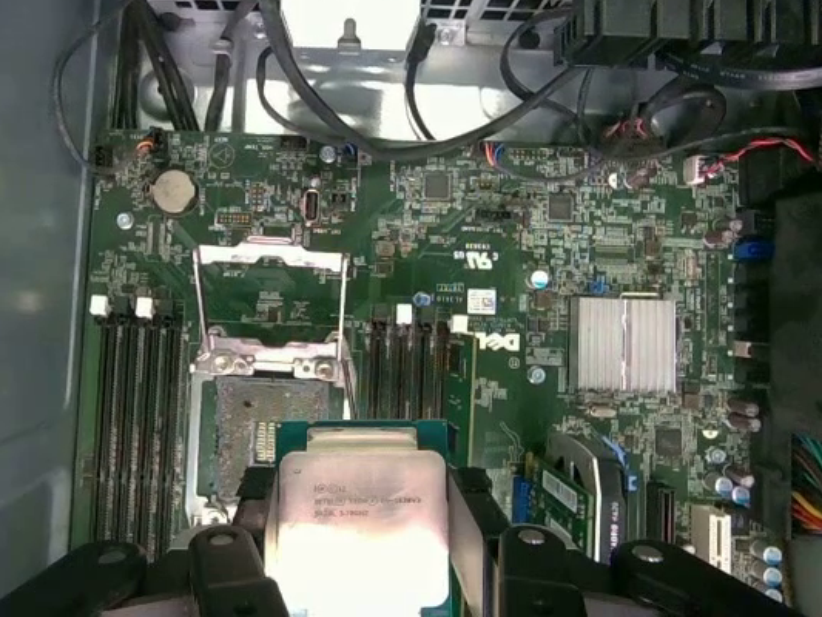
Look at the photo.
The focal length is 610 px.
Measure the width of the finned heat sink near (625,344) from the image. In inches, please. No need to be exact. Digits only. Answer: 2
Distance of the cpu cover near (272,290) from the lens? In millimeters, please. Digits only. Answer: 286
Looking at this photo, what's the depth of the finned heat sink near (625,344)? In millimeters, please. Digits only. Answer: 272
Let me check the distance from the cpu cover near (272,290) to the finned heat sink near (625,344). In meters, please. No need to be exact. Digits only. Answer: 0.16
